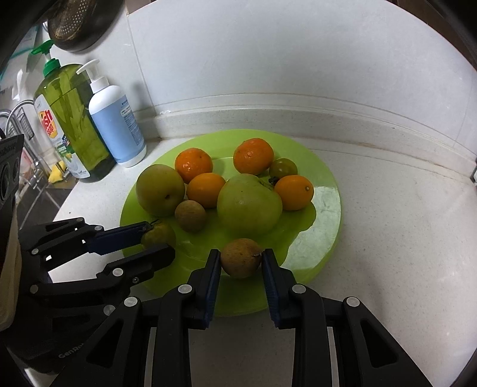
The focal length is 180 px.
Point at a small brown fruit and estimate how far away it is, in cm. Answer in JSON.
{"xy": [241, 257], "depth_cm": 10.8}
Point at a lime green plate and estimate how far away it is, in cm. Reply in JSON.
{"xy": [322, 208], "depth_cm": 14.9}
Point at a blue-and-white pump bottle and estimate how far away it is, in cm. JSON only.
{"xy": [116, 122], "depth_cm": 19.4}
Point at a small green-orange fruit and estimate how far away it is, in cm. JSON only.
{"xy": [159, 234], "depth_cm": 13.1}
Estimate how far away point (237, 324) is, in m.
0.115
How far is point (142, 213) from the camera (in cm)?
17.1
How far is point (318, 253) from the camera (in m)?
0.124
